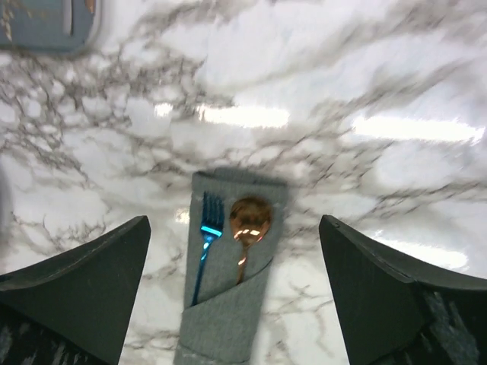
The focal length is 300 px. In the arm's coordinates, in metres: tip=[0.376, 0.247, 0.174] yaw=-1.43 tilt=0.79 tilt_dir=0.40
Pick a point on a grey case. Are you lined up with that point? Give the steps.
Grey case: pixel (58, 26)
Where the gripper would land if it went straight down: (275, 188)
Error right in the image ≈ -0.244 m
Error up in the image ≈ 0.175 m
Image right, in the arm's axes = (cos(yaw), sin(yaw)) = (cos(-1.43), sin(-1.43)) = (0.140, -0.990)
Image up, in the arm's axes = (-sin(yaw), cos(yaw)) = (0.990, 0.140)
Move = error right × image right + error up × image up = -0.244 × (0.140, -0.990) + 0.175 × (0.990, 0.140) = (0.139, 0.266) m
Goal = tip + move = (0.376, 0.247) + (0.139, 0.266) = (0.515, 0.513) m
Length of the move = √(0.139² + 0.266²) = 0.300 m
Lined up (within 0.02 m)? 0.300 ≥ 0.02, so no
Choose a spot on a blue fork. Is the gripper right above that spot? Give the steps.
Blue fork: pixel (214, 214)
Where the gripper would land if it went straight down: (275, 188)
Error right in the image ≈ -0.063 m
Error up in the image ≈ -0.028 m
Image right, in the arm's axes = (cos(yaw), sin(yaw)) = (cos(-1.43), sin(-1.43)) = (0.140, -0.990)
Image up, in the arm's axes = (-sin(yaw), cos(yaw)) = (0.990, 0.140)
Move = error right × image right + error up × image up = -0.063 × (0.140, -0.990) + (-0.028) × (0.990, 0.140) = (-0.037, 0.058) m
Goal = tip + move = (0.376, 0.247) + (-0.037, 0.058) = (0.339, 0.305) m
Length of the move = √((-0.037)² + 0.058²) = 0.069 m
Lined up (within 0.02 m)? 0.069 ≥ 0.02, so no
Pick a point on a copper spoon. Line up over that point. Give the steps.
Copper spoon: pixel (251, 214)
Where the gripper would land if it went straight down: (275, 188)
Error right in the image ≈ -0.021 m
Error up in the image ≈ -0.023 m
Image right, in the arm's axes = (cos(yaw), sin(yaw)) = (cos(-1.43), sin(-1.43)) = (0.140, -0.990)
Image up, in the arm's axes = (-sin(yaw), cos(yaw)) = (0.990, 0.140)
Move = error right × image right + error up × image up = -0.021 × (0.140, -0.990) + (-0.023) × (0.990, 0.140) = (-0.026, 0.018) m
Goal = tip + move = (0.376, 0.247) + (-0.026, 0.018) = (0.350, 0.265) m
Length of the move = √((-0.026)² + 0.018²) = 0.032 m
Lined up before the move (within 0.02 m)? 0.032 ≥ 0.02, so no
